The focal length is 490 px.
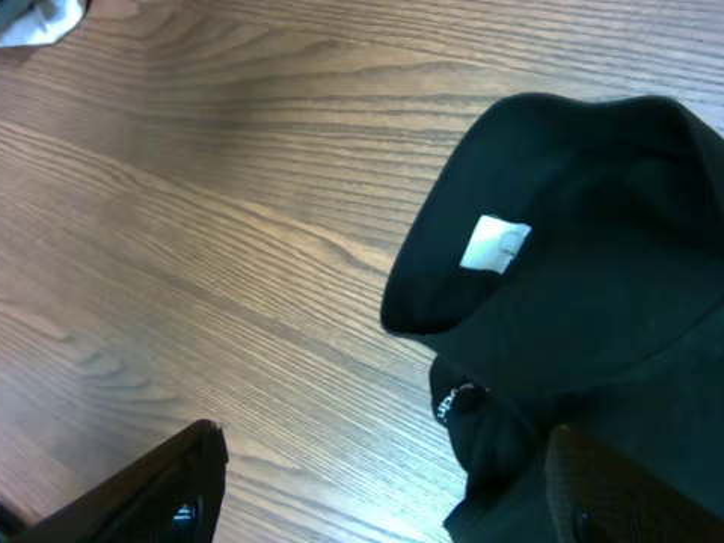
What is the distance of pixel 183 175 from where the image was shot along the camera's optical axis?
0.379 metres

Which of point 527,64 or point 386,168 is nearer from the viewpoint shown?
point 527,64

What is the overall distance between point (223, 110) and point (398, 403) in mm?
240

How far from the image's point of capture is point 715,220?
0.720ft

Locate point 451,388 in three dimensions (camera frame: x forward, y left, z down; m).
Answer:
(0.290, -0.054, 0.070)

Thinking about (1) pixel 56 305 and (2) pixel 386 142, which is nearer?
(2) pixel 386 142

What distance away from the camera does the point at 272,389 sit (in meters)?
0.354

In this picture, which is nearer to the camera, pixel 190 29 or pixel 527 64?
pixel 527 64

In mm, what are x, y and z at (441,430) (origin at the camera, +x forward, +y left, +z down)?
(300, -49, 98)

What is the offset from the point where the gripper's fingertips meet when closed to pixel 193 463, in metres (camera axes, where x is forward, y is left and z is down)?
(-0.013, 0.032, -0.003)

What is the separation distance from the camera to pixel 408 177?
300 mm

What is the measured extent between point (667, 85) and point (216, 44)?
11.61 inches

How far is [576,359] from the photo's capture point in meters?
0.239

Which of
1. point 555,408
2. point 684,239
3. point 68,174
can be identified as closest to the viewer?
point 684,239

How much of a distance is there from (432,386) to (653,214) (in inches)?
6.12

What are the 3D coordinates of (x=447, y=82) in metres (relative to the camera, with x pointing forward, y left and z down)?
(0.286, -0.051, -0.112)

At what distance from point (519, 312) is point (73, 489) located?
0.441 m

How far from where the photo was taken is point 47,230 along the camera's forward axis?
0.453 meters

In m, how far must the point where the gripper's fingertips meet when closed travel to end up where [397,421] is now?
0.227

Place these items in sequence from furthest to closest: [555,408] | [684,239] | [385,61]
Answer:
1. [385,61]
2. [555,408]
3. [684,239]

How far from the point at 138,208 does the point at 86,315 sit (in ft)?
0.371

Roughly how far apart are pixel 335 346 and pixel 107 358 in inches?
8.86

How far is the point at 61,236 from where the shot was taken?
1.461 ft

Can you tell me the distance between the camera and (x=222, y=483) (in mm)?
96

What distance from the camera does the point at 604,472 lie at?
70 mm

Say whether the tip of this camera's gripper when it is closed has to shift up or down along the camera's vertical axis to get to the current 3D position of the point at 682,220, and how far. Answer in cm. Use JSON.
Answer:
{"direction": "up", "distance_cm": 5.9}

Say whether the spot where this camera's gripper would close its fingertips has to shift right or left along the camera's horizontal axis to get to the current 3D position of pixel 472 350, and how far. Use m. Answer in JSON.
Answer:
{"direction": "right", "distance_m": 0.054}
